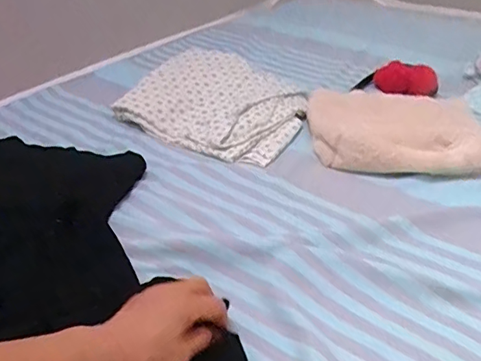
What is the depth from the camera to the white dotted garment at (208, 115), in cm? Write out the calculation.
Edges: (140, 79), (298, 131)
Physical span across the line of sight ~ 30.6 cm
Span in pixels = sqrt((298 - 140)**2 + (131 - 79)**2) = 166 px
Focal length ~ 520 px
Distance = focal length * physical span / span in pixels = 520 * 30.6 / 166 = 95.9 cm
